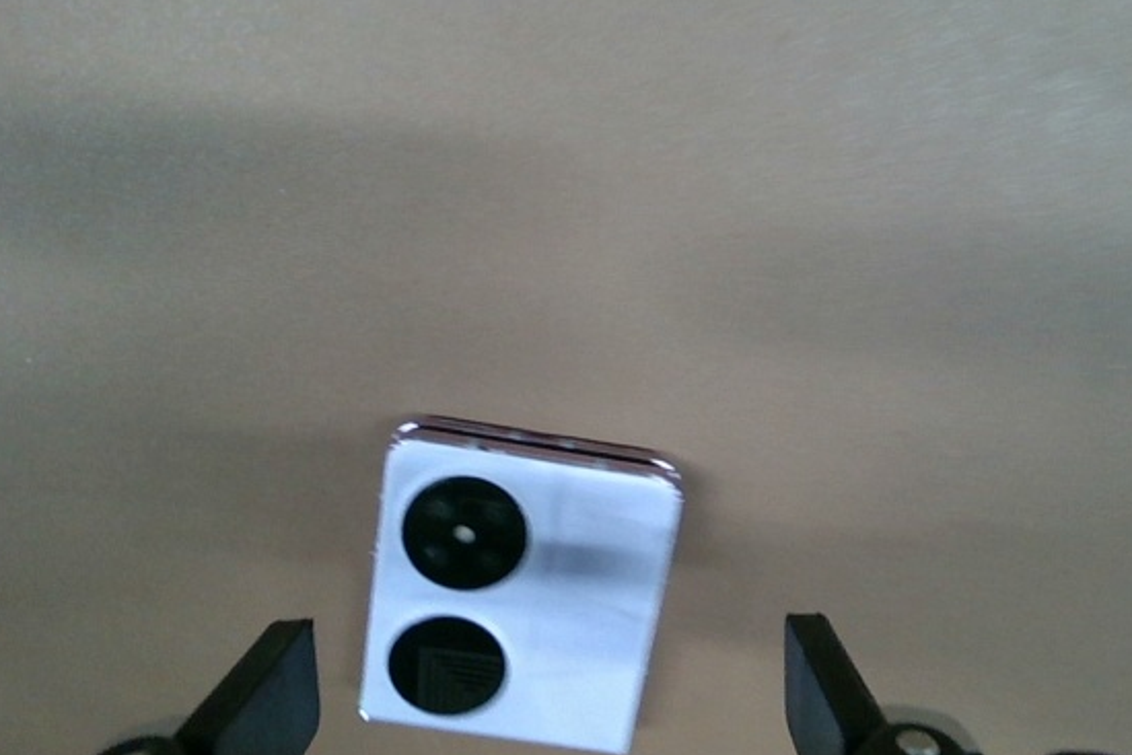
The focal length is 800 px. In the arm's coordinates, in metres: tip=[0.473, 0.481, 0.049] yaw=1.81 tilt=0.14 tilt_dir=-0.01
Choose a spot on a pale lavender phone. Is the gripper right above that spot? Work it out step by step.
Pale lavender phone: pixel (521, 607)
Spot straight below the gripper: (564, 544)
Offset right in the picture ~ -0.012 m
Offset up in the picture ~ -0.018 m
Picture right, in the arm's axes = (cos(yaw), sin(yaw)) = (cos(1.81), sin(1.81)) = (-0.237, 0.972)
Picture up, in the arm's axes = (-sin(yaw), cos(yaw)) = (-0.972, -0.237)
Move = offset right * picture right + offset up * picture up = -0.012 * (-0.237, 0.972) + (-0.018) * (-0.972, -0.237) = (0.020, -0.007) m
Target = tip + move = (0.473, 0.481) + (0.020, -0.007) = (0.493, 0.474) m
Length of the move = sqrt(0.020**2 + (-0.007)**2) = 0.021 m
Lined up (within 0.02 m)? 0.021 >= 0.02, so no
